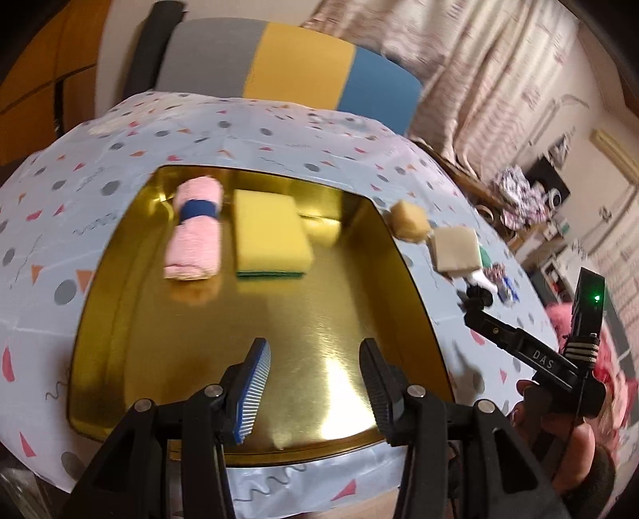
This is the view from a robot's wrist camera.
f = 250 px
**Guess how far the gold tray at (x=360, y=319) is from the lens. Reply in plain English.**
I'd say 24.9cm.

**How far does the yellow sponge at (x=270, y=236) lie from the point of view of this shot? Reply in plain English.**
About 22.7cm.

**I'm trying to figure out how much farther back the point at (x=366, y=94) is than the point at (x=479, y=279). Any idea? Reply in plain English.**
Around 42.1cm, I think.

**Is the point at (x=525, y=278) at a shallower depth than the point at (x=368, y=484)? Yes or no?**
no

**So how far away from us is the pink towel roll at (x=196, y=236) in this picture? Reply in plain English.**
Roughly 19.1cm from the viewpoint.

**Please tell me the depth of the point at (x=291, y=227) as seen from the camera. Reply in plain English.**
Estimated at 24.5cm.

**Distance from camera: which is greater, the point at (x=290, y=382) or the point at (x=380, y=225)? Reply in plain English.**
The point at (x=380, y=225) is further away.

**What is the Euclidean distance between the pink towel roll at (x=196, y=236) and the point at (x=366, y=94)? Reply in plain English.**
My estimate is 103.3cm.

